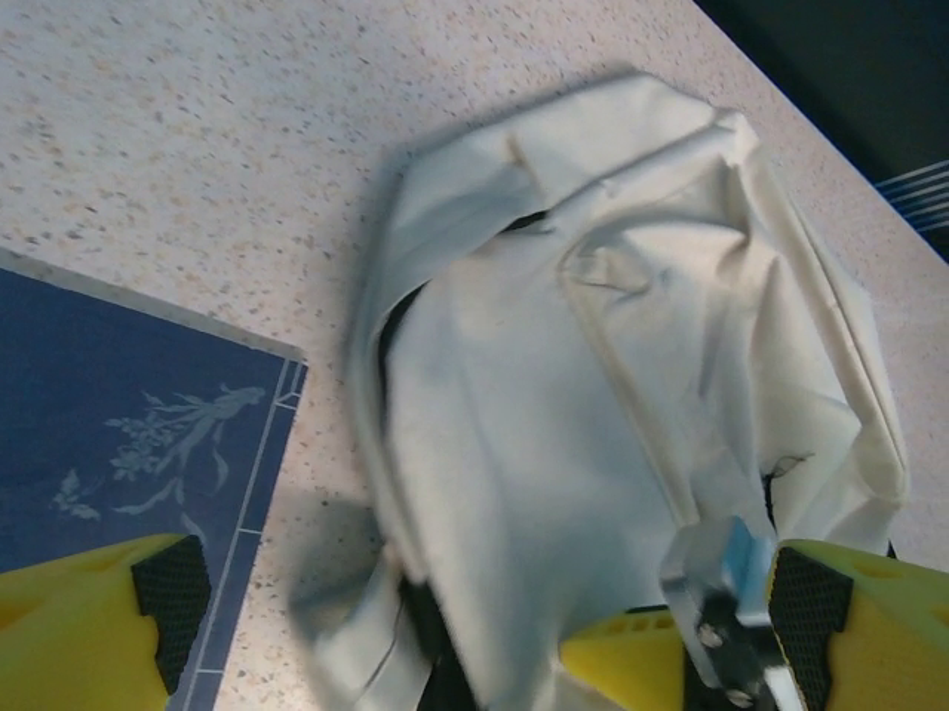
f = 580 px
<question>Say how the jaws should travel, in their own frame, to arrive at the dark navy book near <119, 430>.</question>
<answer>left 12.5 cm, then down 4.0 cm, then forward 9.4 cm</answer>
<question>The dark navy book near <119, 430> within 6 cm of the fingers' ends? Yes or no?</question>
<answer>no</answer>
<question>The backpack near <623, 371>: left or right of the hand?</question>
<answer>right</answer>
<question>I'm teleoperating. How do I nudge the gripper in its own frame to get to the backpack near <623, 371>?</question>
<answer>right 7.9 cm, then down 8.4 cm, then forward 22.1 cm</answer>
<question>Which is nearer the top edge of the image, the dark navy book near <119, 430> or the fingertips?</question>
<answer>the dark navy book near <119, 430></answer>
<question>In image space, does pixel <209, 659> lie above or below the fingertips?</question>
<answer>below</answer>
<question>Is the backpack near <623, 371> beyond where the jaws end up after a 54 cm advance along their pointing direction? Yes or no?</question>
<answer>no</answer>
